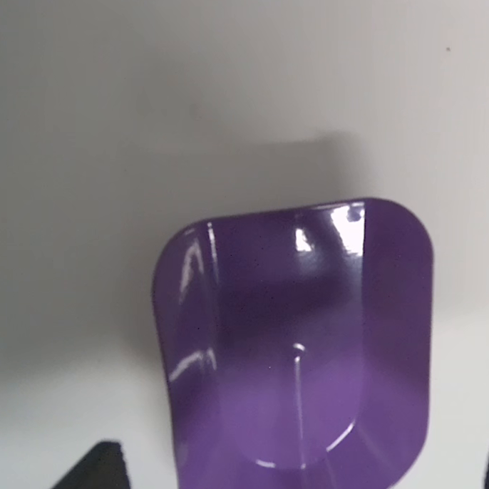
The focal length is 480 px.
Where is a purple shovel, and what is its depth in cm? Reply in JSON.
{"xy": [291, 296], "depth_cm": 12.6}
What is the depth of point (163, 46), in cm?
12.6
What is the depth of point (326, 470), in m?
0.13
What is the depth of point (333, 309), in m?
0.13
